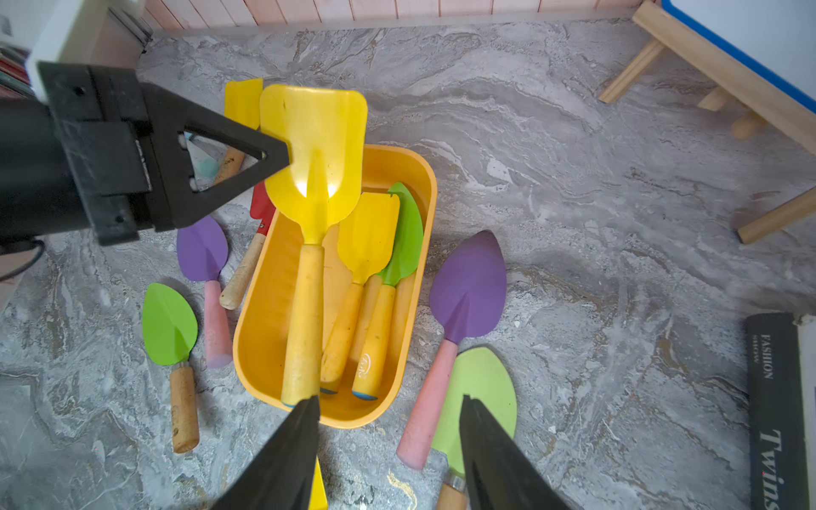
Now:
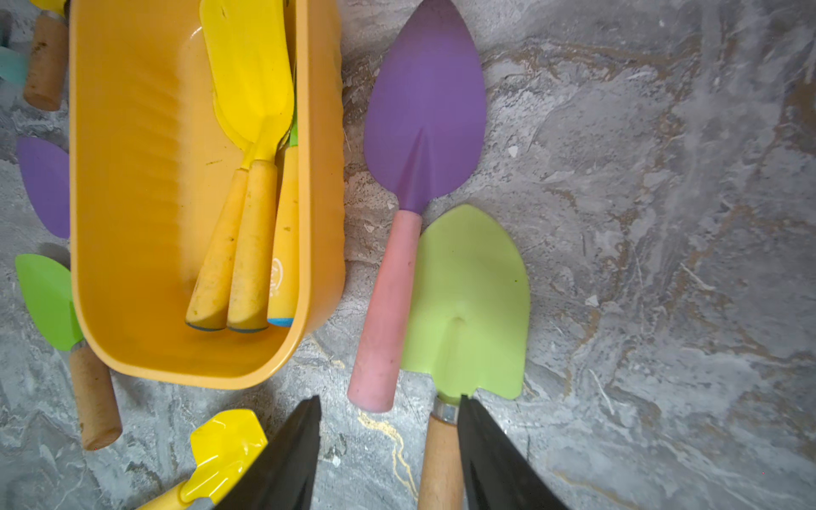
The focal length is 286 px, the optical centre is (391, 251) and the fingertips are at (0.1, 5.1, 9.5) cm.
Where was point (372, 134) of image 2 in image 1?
[438, 287]
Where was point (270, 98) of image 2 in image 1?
[370, 250]
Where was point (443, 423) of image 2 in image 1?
[453, 489]
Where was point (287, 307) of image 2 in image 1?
[371, 385]
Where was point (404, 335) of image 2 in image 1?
[438, 421]
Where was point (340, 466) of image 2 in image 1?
out of view
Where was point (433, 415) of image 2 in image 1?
[445, 483]
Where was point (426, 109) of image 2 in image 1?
[472, 285]
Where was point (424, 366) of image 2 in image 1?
[442, 447]
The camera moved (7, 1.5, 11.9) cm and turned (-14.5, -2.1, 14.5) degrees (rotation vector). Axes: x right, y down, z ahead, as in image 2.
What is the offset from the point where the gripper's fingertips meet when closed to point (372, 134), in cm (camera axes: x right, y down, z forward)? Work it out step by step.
In image 1: (438, 287)
Lens distortion: small
With the camera's turn undone = (438, 287) rotated by (14.5, 2.1, -14.5) degrees = (447, 201)
Disparity in x = 447 - 372 = 75 px
Pixels from centre = 447 - 391 = 56 px
Depth = (focal length * move right - pixels from centre * move ahead) / disparity = (286 * 7 - 56 * 11.9) / 75 = (2002 - 666.4) / 75 = 1335.6 / 75 = 17.8 cm
Right of the camera ~ -1.2 cm
Down from the camera ~ -6.8 cm
From the fingertips = (right, down, depth) - fingertips = (-1.2, -6.8, 17.8) - (0.1, 5.1, 9.5) = (-1.3, -11.9, 8.3) cm
Between the fingers? no
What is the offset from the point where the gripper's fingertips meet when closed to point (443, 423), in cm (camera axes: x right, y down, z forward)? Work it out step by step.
In image 1: (453, 489)
Lens distortion: small, but non-square pixels can throw off triangulation
Estimated depth ~ 15.6 cm
Right of the camera ~ 2.9 cm
Down from the camera ~ 8.8 cm
From the fingertips = (right, down, depth) - fingertips = (2.9, 8.8, 15.6) - (0.1, 5.1, 9.5) = (2.8, 3.7, 6.1) cm
Between the fingers? no
